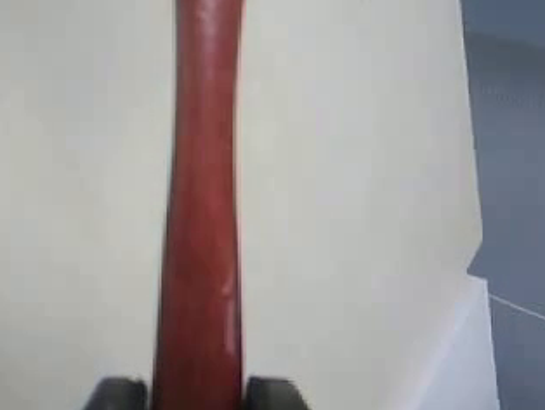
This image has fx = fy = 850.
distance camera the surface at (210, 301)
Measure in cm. 10.3
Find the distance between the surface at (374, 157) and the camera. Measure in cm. 47.9
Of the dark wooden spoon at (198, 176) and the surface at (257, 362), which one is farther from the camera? surface at (257, 362)
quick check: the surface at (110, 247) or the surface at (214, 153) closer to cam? surface at (214, 153)
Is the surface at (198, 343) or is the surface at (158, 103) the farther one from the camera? surface at (158, 103)
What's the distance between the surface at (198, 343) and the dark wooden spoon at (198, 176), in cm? 2.0
